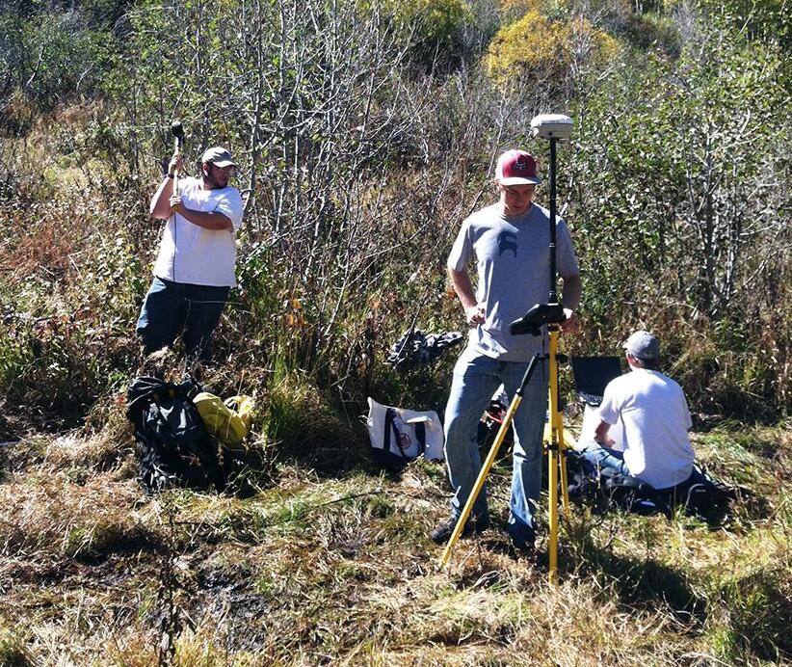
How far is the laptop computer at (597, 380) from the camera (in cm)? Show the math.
Edge pixels: (595, 355), (595, 406)
Actual size ~ 30.4 cm
Size in pixels = 406 - 355 = 51 px
Focal length ~ 910 px
Depth = focal length * actual size / size in pixels = 910 * 30.4 / 51 = 542.4 cm
